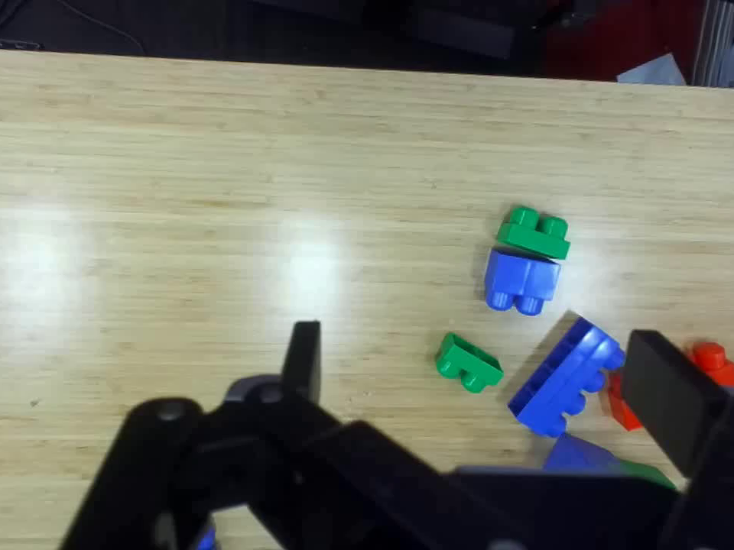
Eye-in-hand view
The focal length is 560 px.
The point at <486, 218> appears at a camera distance of 57.0 centimetres.
The actual distance between the point at <209, 110> and the point at <544, 258> is close to 36.0 centimetres.
For the point at <371, 412> versus the point at <131, 24>, closer to the camera is the point at <371, 412>.
From the lens, the point at <43, 258> is about 55.1 centimetres away.
The actual distance between the point at <371, 412> and the point at <43, 258> is close to 36.5 centimetres.
Measured point to point, the point at <131, 24> and the point at <486, 218> are 117.1 centimetres apart.
The point at <544, 258> is at a depth of 57.5 centimetres.
The z-distance from the camera to the point at <209, 110> is 53.0 centimetres.
